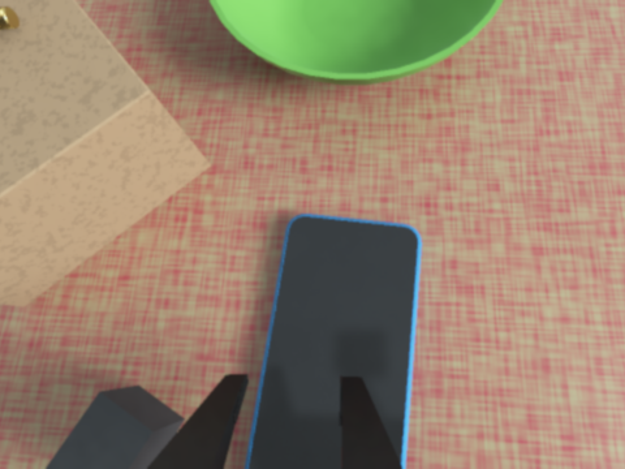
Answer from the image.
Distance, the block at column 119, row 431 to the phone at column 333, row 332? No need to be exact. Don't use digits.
Ninety-four millimetres.

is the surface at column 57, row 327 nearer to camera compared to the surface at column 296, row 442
No.

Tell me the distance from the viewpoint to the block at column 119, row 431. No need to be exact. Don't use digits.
One hundred sixty millimetres.

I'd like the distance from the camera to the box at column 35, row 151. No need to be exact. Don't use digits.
One hundred fifty-six millimetres.

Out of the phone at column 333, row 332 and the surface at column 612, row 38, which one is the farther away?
The surface at column 612, row 38.

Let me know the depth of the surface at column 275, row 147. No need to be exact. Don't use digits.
Two hundred twenty-one millimetres.

